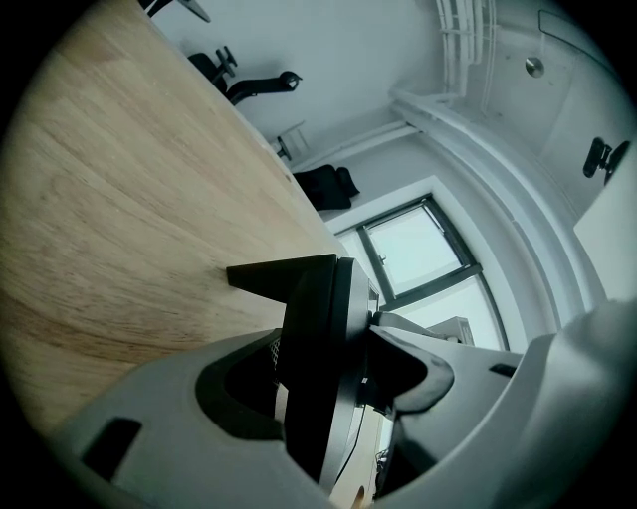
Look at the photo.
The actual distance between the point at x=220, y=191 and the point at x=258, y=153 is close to 188 mm.
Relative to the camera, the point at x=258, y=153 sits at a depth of 264 mm.
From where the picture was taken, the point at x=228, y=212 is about 142 mm away.
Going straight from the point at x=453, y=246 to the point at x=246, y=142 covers 1728 mm.
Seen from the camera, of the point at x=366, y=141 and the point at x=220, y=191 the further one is the point at x=366, y=141.
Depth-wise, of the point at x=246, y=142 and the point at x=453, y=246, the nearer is the point at x=246, y=142.
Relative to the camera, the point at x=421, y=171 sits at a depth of 1289 mm.
